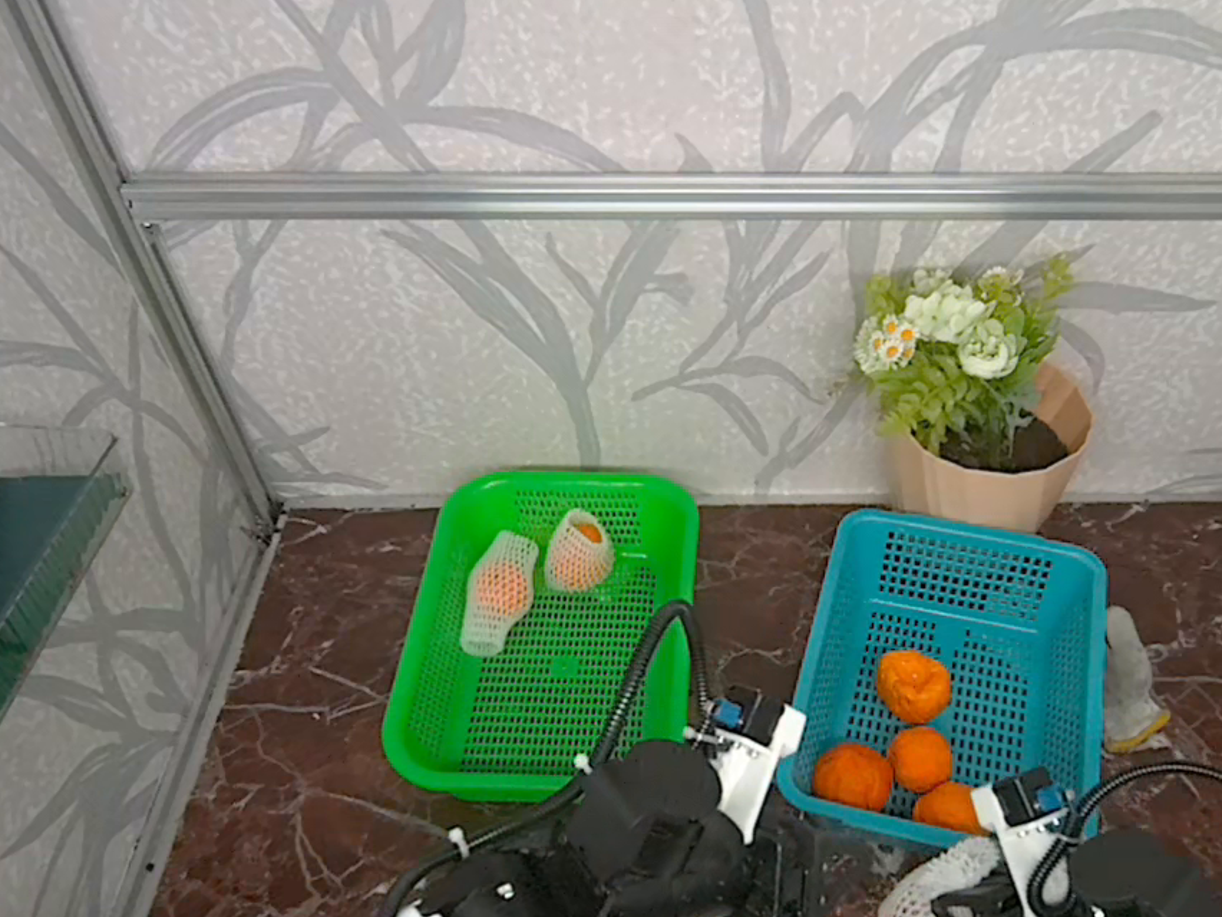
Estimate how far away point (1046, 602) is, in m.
1.08
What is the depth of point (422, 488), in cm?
125.9
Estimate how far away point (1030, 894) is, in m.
0.66
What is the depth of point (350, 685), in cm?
107.2
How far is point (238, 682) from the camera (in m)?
1.08
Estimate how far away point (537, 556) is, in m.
1.12
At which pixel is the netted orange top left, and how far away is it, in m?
(502, 577), 1.069 m
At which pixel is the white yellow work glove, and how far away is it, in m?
(1138, 715), 1.040 m
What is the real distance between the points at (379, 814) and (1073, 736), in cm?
63.7
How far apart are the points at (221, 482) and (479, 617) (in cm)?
38.1
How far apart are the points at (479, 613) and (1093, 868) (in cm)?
66.1
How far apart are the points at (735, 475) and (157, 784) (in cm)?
69.4
